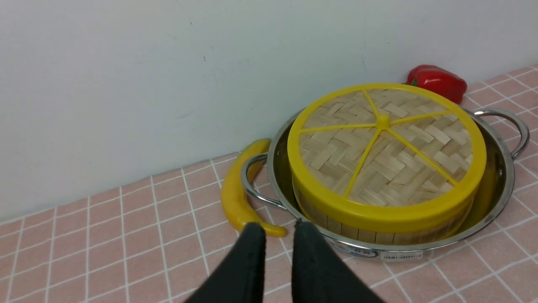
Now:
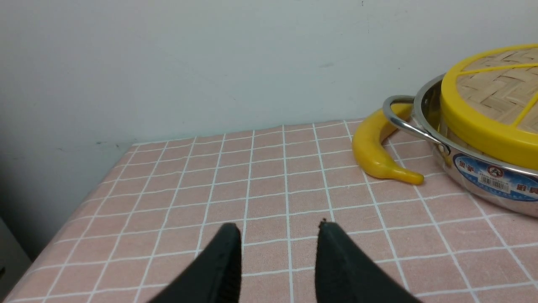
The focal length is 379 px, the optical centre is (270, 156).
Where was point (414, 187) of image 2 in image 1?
[279, 239]
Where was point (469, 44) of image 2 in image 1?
[309, 80]
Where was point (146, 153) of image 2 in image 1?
[1, 241]
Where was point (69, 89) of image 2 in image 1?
out of view
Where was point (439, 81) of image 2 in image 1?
[287, 132]
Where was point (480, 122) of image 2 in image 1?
[320, 193]
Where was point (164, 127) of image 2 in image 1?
[15, 204]
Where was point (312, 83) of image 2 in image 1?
[172, 135]
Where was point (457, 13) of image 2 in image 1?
[294, 57]
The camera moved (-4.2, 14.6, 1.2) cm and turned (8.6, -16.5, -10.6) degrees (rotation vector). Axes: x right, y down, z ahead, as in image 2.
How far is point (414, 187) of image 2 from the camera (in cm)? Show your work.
Same point in image 1: (279, 239)
Lens distortion: small
Without the rotation = (279, 239) rotated by (-8.6, 16.5, 10.6) degrees = (372, 317)
Shift in y = 317 - 187 = 130 px
Pixels from centre = 317 - 156 = 161 px
Depth = (focal length * move down - pixels from centre * move ahead) / shift = (379 * 14.6 - 161 * 1.2) / 130 = (5533.4 - 193.2) / 130 = 5340.2 / 130 = 41.1 cm
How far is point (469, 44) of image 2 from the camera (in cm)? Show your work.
Same point in image 1: (309, 80)
Lens distortion: small
Without the rotation = (309, 80) rotated by (-8.6, 16.5, 10.6) degrees = (433, 154)
Shift in y = 154 - 44 = 110 px
Pixels from centre = 154 - 156 = -2 px
Depth = (focal length * move down - pixels from centre * move ahead) / shift = (379 * 14.6 - (-2) * 1.2) / 110 = (5533.4 - (-2.4)) / 110 = 5535.8 / 110 = 50.3 cm
